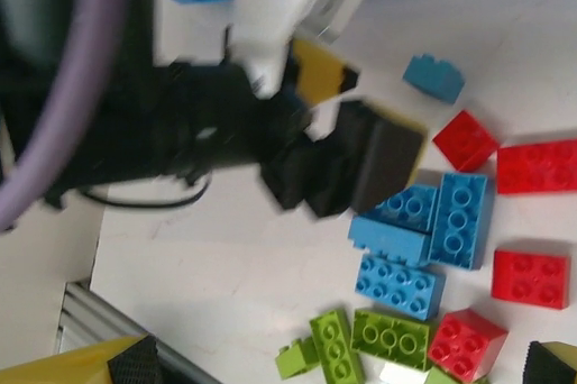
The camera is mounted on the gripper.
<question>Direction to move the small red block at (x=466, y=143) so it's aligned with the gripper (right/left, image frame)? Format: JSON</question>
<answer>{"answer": "left"}</answer>
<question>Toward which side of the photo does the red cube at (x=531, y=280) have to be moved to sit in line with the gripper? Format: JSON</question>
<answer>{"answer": "left"}</answer>
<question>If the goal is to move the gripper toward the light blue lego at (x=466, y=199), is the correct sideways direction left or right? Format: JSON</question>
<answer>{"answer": "right"}</answer>
